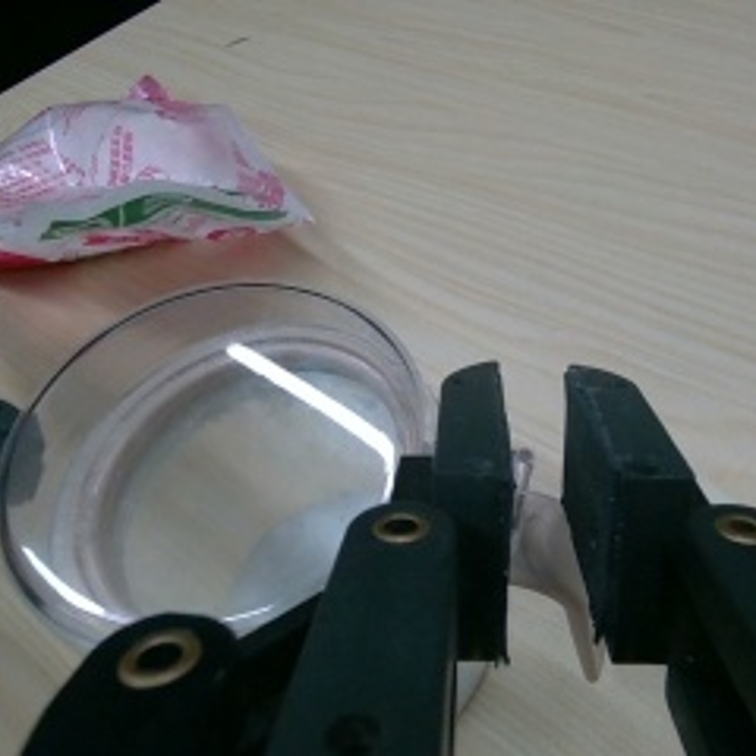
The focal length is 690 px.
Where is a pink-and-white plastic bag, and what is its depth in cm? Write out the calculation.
Pixel: (133, 171)
Edges: (99, 103), (120, 246)
Size in the image = √((120 − 99)² + (246 − 103)²) = 145 px
Real size ≈ 6.3 cm
Distance = focal length × real size / size in the image = 690 × 6.3 / 145 = 30.0 cm
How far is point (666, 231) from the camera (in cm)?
29.0
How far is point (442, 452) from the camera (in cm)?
7.9
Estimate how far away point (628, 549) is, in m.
0.075
